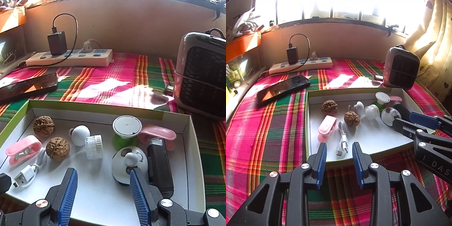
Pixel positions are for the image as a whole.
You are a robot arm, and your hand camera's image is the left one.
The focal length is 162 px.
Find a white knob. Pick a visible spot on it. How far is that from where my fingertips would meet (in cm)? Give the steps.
Where the fingertips would meet: at (103, 176), depth ~ 12.9 cm
White knob: at (80, 134), depth ~ 19.2 cm
Ahead = object depth - fingertip depth = 19.2 - 12.9 = 6.3 cm
Right of the fingertips ~ -2.7 cm
Down from the fingertips ~ -3.3 cm
Total distance = sqrt(ahead**2 + right**2 + down**2) = sqrt(6.3**2 + (-2.7)**2 + (-3.3)**2) = 7.6 cm
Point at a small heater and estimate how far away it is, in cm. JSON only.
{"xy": [209, 74], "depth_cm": 18.4}
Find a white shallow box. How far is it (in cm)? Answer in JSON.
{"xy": [103, 208], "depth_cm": 15.0}
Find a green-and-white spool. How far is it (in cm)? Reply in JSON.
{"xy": [126, 130], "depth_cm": 17.9}
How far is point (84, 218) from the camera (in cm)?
14.3
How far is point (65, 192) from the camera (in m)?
0.089
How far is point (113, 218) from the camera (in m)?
0.142
